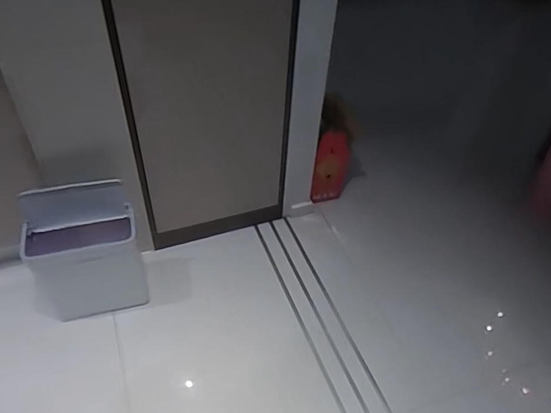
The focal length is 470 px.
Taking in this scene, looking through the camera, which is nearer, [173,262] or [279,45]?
[279,45]

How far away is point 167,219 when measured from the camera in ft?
5.06

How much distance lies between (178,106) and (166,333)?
0.67 metres

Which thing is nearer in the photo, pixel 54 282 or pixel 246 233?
pixel 54 282

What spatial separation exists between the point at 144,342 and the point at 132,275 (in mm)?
205

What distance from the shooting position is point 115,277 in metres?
1.36

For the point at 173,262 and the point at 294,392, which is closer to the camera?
the point at 294,392

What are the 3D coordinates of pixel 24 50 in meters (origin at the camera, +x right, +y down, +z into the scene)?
(-0.583, -0.363, 1.089)

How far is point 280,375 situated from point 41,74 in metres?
1.04

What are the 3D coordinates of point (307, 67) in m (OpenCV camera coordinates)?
(0.089, -0.384, 1.298)

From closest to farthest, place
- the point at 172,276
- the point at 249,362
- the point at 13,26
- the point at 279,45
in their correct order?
the point at 13,26
the point at 279,45
the point at 249,362
the point at 172,276

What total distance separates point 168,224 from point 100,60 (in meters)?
0.60

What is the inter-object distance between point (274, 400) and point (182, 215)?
64.4 cm

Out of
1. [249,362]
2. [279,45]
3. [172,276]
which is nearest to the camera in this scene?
[279,45]

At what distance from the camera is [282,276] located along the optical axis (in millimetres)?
1714

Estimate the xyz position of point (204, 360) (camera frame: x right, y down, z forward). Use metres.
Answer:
(-0.211, 0.459, 1.393)

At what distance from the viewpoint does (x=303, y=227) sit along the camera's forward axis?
5.746ft

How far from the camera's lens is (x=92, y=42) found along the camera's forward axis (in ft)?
3.42

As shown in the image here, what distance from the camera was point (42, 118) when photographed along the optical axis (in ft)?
4.19

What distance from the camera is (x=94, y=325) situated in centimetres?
137.7

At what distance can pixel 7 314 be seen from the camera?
1.37 m

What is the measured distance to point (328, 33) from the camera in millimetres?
1228

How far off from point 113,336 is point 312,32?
1025 millimetres
